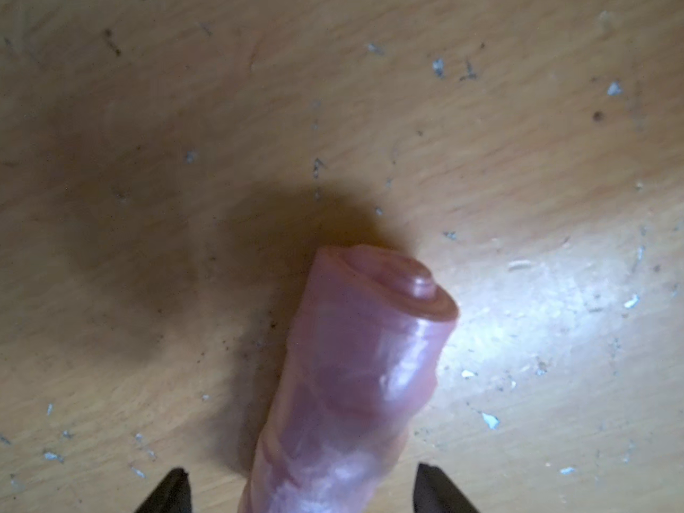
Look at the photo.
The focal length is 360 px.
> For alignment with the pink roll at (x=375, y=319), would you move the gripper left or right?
right
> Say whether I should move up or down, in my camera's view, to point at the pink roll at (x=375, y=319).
up
